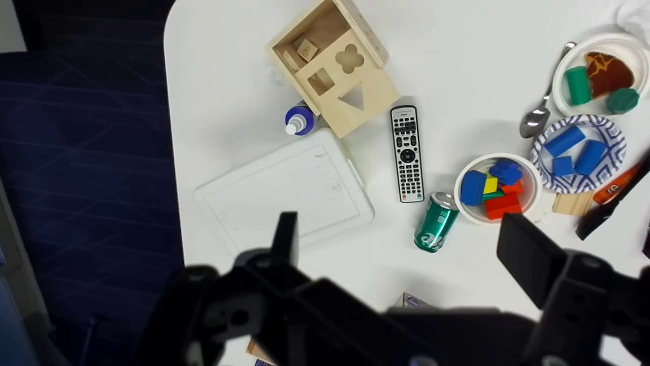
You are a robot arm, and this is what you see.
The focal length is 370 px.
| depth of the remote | 766 mm |
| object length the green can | 129 mm |
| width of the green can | 60 mm |
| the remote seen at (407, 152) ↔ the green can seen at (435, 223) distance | 158 mm |
